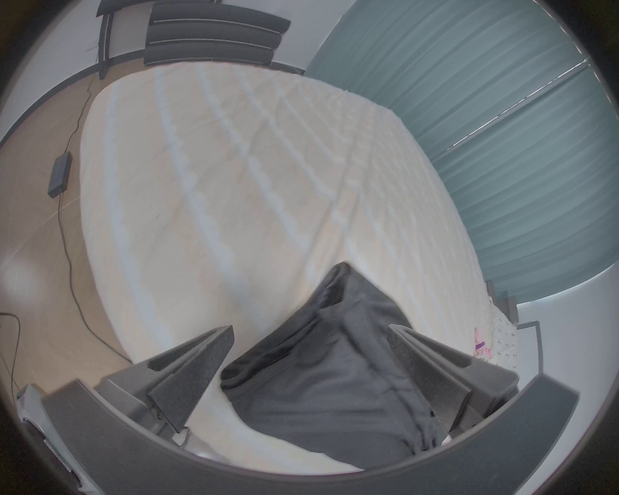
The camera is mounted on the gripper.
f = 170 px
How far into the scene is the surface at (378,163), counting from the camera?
Approximately 0.371 m

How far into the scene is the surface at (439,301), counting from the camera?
Approximately 0.336 m

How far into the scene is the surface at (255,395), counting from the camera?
Approximately 0.109 m

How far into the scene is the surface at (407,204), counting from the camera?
Approximately 0.382 m

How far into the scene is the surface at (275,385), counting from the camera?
Approximately 0.121 m

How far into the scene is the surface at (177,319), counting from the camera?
Approximately 0.105 m

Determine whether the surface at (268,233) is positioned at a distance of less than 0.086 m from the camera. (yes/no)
No

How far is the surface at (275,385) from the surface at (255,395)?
Approximately 0.019 m

